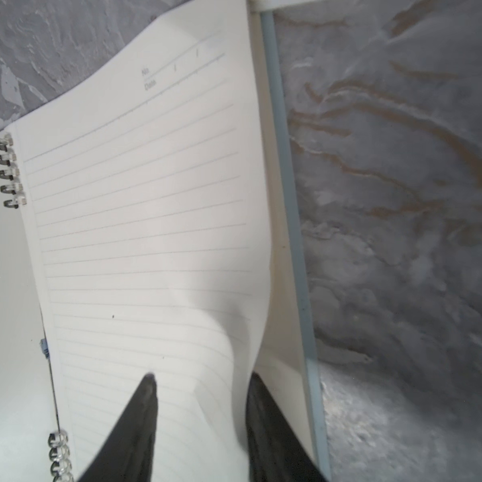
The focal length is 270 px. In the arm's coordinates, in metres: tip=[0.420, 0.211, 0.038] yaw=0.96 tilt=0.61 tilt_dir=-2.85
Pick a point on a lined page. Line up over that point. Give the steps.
Lined page: at (146, 215)
Where the gripper would land: (235, 353)
Error right in the image ≈ -0.045 m
Error up in the image ≈ 0.056 m
Image right, in the arm's axes = (cos(yaw), sin(yaw)) = (cos(0.96), sin(0.96)) = (0.574, 0.819)
Image up, in the arm's axes = (-sin(yaw), cos(yaw)) = (-0.819, 0.574)
Move = error right · image right + error up · image up = -0.045 · (0.574, 0.819) + 0.056 · (-0.819, 0.574) = (-0.072, -0.005) m
New position = tip + move = (0.420, 0.211) + (-0.072, -0.005) = (0.348, 0.206) m
Length of the move = √((-0.072)² + (-0.005)²) = 0.072 m
Lined up to begin with (within 0.02 m)? 0.072 ≥ 0.02, so no
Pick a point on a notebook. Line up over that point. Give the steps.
Notebook: at (124, 255)
Where the gripper would land: (235, 353)
Error right in the image ≈ -0.062 m
Error up in the image ≈ 0.036 m
Image right, in the arm's axes = (cos(yaw), sin(yaw)) = (cos(0.96), sin(0.96)) = (0.574, 0.819)
Image up, in the arm's axes = (-sin(yaw), cos(yaw)) = (-0.819, 0.574)
Move = error right · image right + error up · image up = -0.062 · (0.574, 0.819) + 0.036 · (-0.819, 0.574) = (-0.065, -0.030) m
New position = tip + move = (0.420, 0.211) + (-0.065, -0.030) = (0.355, 0.181) m
Length of the move = √((-0.065)² + (-0.030)²) = 0.072 m
Lined up to begin with (within 0.02 m)? 0.072 ≥ 0.02, so no
